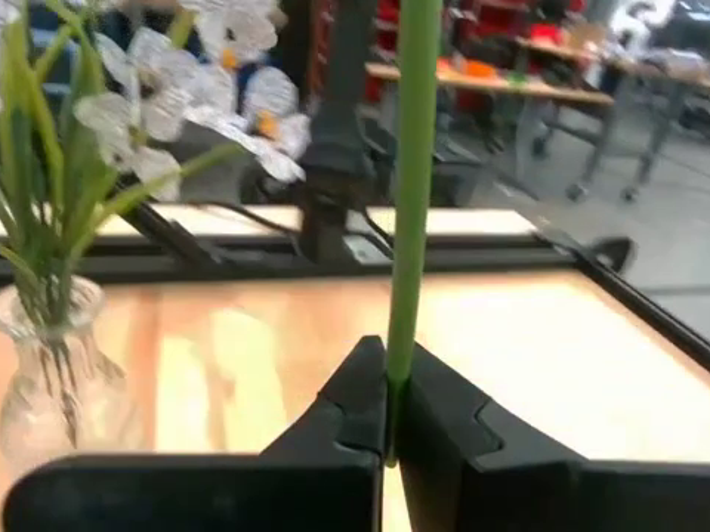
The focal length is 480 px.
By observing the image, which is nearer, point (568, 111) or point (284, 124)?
point (284, 124)

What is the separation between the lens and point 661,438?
1.329 ft

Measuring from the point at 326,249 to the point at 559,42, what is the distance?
3925 mm

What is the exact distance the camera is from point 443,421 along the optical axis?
0.067 m

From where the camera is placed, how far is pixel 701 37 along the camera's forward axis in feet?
12.145

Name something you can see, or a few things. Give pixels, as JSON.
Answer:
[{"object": "green stem", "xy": [408, 222]}]

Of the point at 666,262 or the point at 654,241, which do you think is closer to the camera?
the point at 666,262

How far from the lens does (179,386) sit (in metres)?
0.368

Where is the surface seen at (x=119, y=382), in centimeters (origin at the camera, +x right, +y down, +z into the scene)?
(-13.3, 6.5, 26.5)

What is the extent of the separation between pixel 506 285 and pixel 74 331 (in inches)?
19.00

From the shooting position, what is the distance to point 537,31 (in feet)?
12.447

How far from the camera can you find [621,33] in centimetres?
305.8

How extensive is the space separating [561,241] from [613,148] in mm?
3587

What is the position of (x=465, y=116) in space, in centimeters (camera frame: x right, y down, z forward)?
(95.1, -130.0, 417.2)

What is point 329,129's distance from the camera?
46.2 cm

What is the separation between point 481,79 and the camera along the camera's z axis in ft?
9.491

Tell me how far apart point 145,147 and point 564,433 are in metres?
0.381

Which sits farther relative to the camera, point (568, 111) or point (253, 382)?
point (568, 111)
